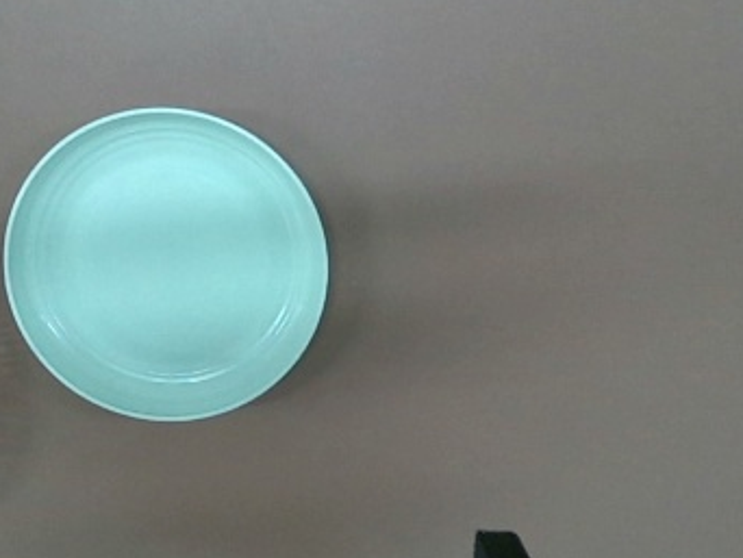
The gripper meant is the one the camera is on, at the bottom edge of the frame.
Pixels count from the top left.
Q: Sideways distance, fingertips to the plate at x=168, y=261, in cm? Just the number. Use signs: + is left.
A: +6.1
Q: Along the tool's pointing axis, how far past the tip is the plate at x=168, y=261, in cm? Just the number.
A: 37.1
